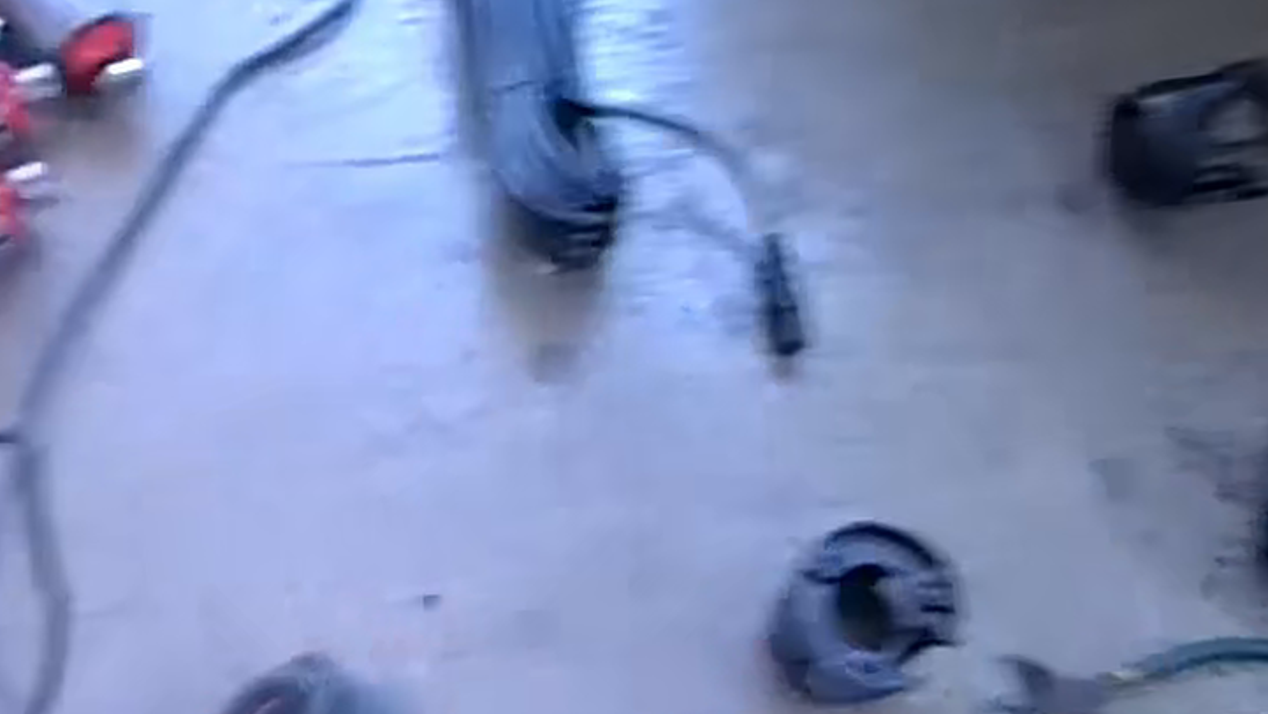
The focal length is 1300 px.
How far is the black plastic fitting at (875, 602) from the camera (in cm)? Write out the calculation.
Endpoints: (769, 617), (959, 617)
True size ≈ 8.5 cm
Apparent size = 959 - 769 = 190 px
Depth = focal length · true size / apparent size = 1300 · 8.5 / 190 = 58.2 cm
